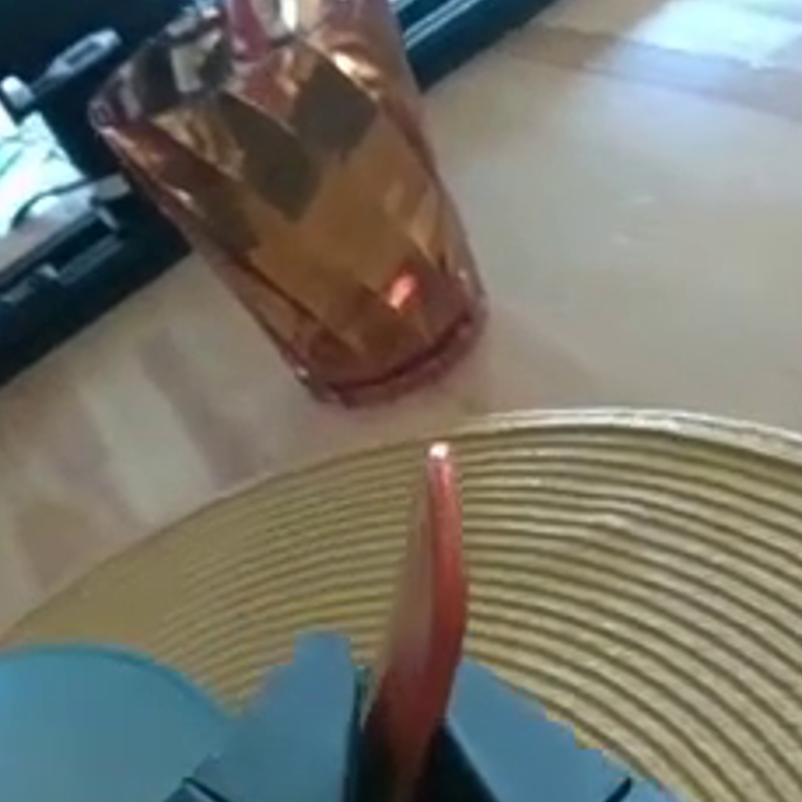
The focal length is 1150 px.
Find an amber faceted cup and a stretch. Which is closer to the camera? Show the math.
Amber faceted cup: at (313, 180), depth ~ 30.4 cm
Stretch: at (404, 684), depth ~ 8.8 cm
Depths: 8.8 < 30.4
Closer: stretch
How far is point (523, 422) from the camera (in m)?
0.309
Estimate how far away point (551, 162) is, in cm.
41.1
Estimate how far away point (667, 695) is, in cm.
22.8
